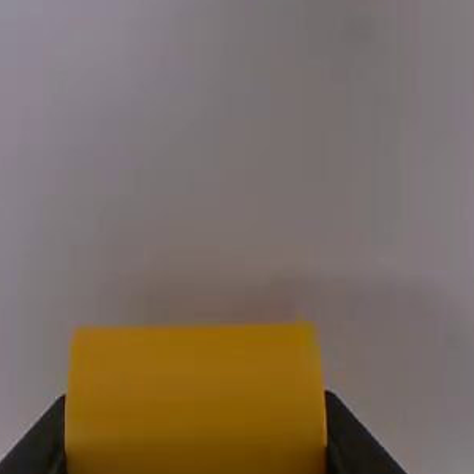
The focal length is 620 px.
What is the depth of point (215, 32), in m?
0.09
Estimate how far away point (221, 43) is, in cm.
8.8
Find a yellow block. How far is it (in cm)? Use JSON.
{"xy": [196, 432], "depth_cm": 7.7}
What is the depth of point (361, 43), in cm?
8.6
